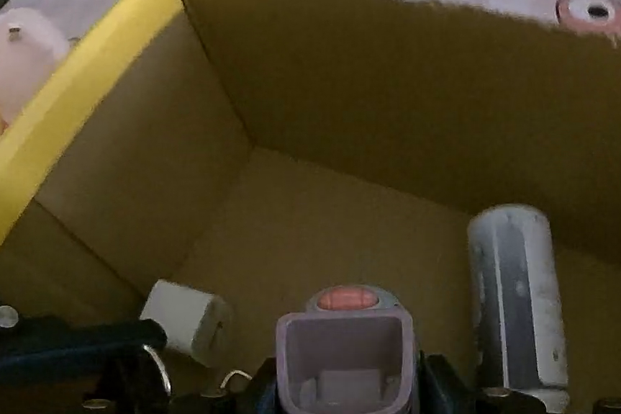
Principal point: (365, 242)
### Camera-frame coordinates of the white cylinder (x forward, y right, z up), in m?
[0.177, 0.055, -0.019]

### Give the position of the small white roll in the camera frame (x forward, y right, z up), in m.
[0.203, -0.067, -0.035]

